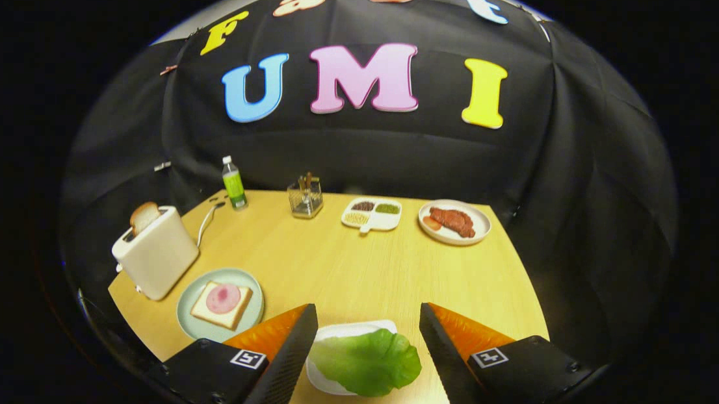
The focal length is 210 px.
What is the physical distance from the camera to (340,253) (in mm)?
447

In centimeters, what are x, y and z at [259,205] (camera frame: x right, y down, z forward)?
(-35.2, 0.7, 69.6)

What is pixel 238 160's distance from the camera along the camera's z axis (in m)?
0.819

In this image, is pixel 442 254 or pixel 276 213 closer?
pixel 442 254

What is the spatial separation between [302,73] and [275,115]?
208 mm

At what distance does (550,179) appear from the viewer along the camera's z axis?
1.950 ft

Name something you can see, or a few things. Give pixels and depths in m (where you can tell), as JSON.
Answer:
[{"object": "cream toaster", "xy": [153, 253]}, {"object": "white divided dish", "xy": [371, 214], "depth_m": 0.570}, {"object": "small white tray", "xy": [340, 333], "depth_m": 0.252}, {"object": "wooden table", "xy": [353, 266], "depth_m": 0.407}, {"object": "clear glass holder", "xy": [306, 198]}, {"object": "green lettuce leaf", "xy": [367, 362]}]

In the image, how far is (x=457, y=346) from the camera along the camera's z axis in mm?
72

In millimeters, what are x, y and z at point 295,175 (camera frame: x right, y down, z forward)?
(-253, -122, 812)

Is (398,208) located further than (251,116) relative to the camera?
No

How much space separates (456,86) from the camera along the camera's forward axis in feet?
1.817

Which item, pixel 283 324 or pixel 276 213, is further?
pixel 276 213

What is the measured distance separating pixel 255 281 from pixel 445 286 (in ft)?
1.144

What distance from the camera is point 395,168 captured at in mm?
735

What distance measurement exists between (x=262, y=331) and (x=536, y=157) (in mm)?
982

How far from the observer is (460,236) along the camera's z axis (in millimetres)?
466

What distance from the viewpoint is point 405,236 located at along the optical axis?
500mm

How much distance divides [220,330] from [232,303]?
0.213 feet
